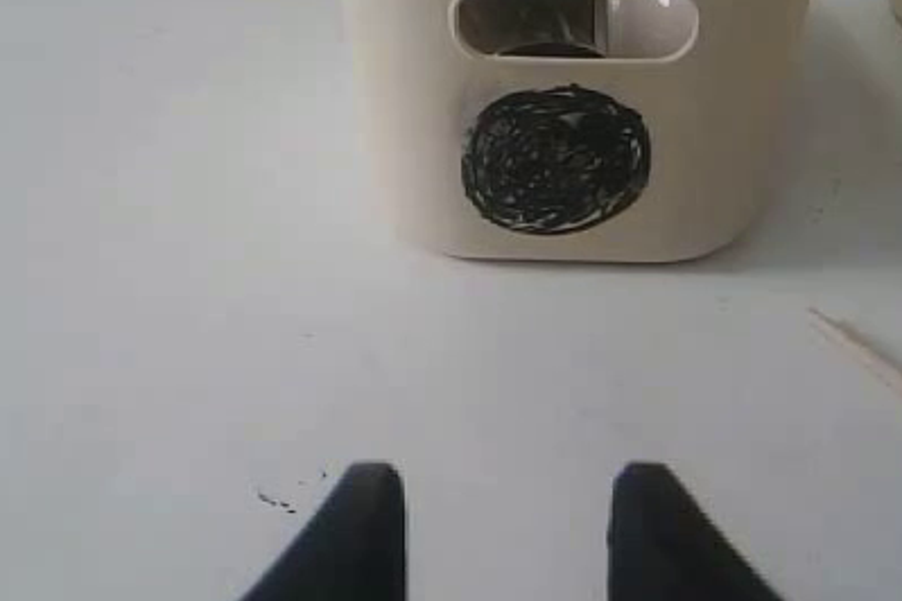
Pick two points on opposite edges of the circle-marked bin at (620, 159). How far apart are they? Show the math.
True span ≈ 15.6 cm
Edge pixels: (344, 7), (805, 7)
Span in pixels = 805 - 344 = 461 px
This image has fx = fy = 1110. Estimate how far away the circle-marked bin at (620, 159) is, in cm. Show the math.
Distance from the camera = focal length * true span / span in pixels = 1110 * 15.6 / 461 = 37.6 cm
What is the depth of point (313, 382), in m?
0.376
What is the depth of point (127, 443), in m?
0.351
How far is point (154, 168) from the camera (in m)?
0.491
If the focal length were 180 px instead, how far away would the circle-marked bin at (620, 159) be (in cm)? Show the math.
Distance from the camera = focal length * true span / span in pixels = 180 * 15.6 / 461 = 6.1 cm
